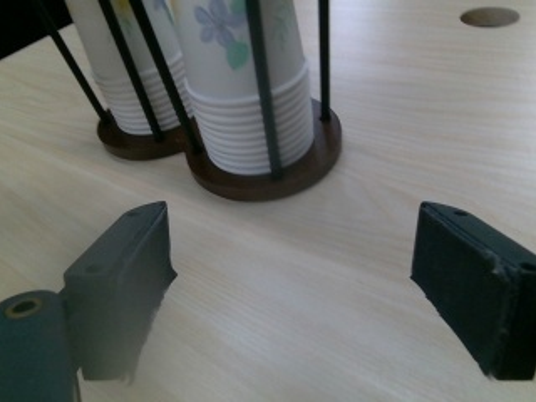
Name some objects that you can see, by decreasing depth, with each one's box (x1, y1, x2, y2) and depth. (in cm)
brown cup holder: [186, 99, 342, 201], 22.7 cm
white paper cup: [174, 0, 305, 99], 16.8 cm

